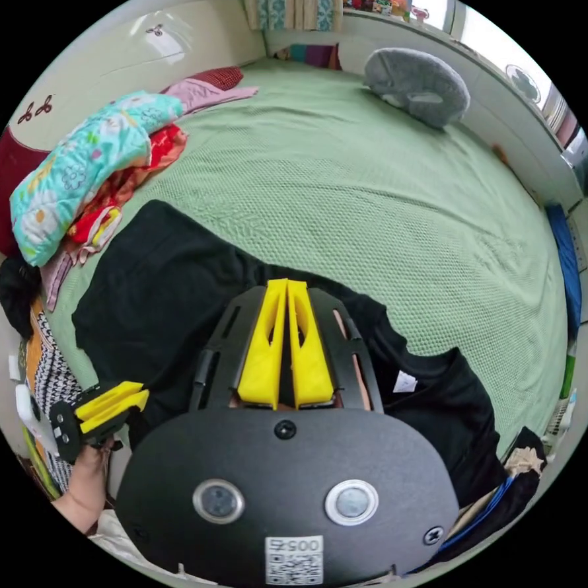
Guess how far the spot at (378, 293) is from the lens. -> 0.217m.
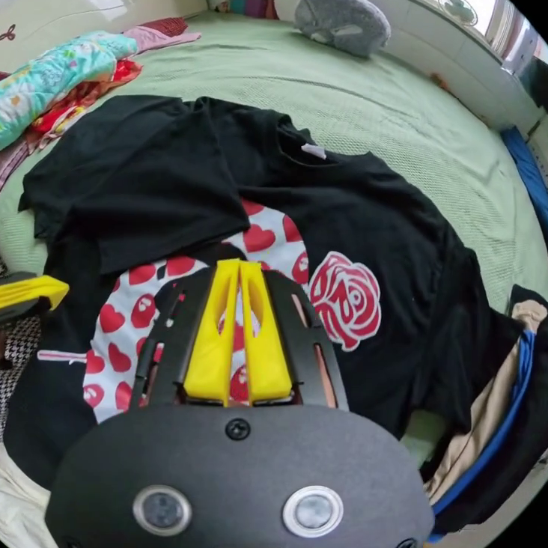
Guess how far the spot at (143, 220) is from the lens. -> 0.225m.
